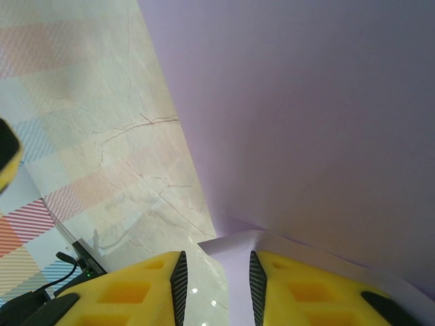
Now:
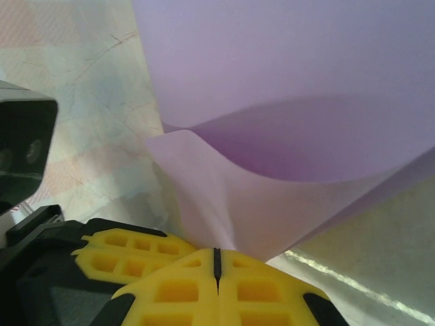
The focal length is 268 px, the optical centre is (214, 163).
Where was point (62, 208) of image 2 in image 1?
[98, 241]
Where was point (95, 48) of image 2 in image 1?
[123, 121]
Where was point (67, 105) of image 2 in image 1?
[97, 162]
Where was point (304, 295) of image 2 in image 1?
on the gripper
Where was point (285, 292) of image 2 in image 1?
on the gripper
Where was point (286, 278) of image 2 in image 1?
on the gripper
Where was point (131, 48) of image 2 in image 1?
[164, 132]
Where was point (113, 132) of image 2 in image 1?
[148, 198]
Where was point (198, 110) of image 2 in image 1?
[248, 210]
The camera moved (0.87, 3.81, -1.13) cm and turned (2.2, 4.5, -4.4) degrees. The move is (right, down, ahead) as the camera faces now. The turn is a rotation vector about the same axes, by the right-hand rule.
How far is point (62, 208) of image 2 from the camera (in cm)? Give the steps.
Match in image 1: (98, 241)
Lens distortion: small
Corrected for the turn = (98, 241) rotated by (-2.2, -4.5, 4.4) degrees = (64, 245)
Shift in y = 245 − 208 = 37 px
Pixels from centre = 245 − 163 = 82 px
Depth = (focal length × move down − pixels from centre × move ahead) / shift = (268 × 3.81 − 82 × (-1.13)) / 37 = (1021.08 − (-92.66)) / 37 = 1113.74 / 37 = 30.1 cm
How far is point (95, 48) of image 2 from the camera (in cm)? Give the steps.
Match in image 1: (123, 121)
Lens distortion: small
Corrected for the turn = (123, 121) rotated by (-2.2, -4.5, 4.4) degrees = (103, 123)
Shift in y = 123 − 48 = 75 px
Pixels from centre = 123 − 163 = -40 px
Depth = (focal length × move down − pixels from centre × move ahead) / shift = (268 × 3.81 − (-40) × (-1.13)) / 75 = (1021.08 − 45.2) / 75 = 975.88 / 75 = 13.0 cm
